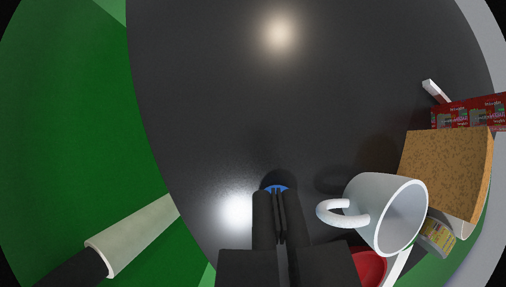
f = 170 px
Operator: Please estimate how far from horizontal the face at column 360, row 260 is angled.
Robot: 0 deg
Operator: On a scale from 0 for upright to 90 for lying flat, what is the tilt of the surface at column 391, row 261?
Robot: 1 deg
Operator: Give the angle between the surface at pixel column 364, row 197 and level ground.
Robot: 87 deg
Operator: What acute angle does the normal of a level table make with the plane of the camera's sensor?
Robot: 88 deg
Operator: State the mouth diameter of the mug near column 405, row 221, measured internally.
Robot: 6.6 centimetres
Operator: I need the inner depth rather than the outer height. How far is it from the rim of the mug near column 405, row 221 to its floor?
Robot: 6.9 centimetres
